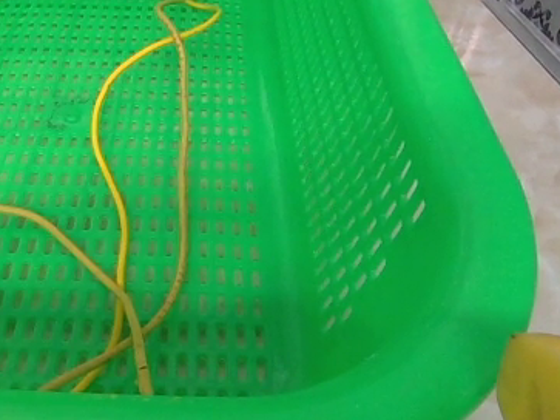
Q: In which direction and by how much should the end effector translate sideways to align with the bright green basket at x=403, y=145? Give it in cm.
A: Roughly 5.5 centimeters to the right.
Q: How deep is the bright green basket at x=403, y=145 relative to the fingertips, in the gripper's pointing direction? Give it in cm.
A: 8.0 centimeters.
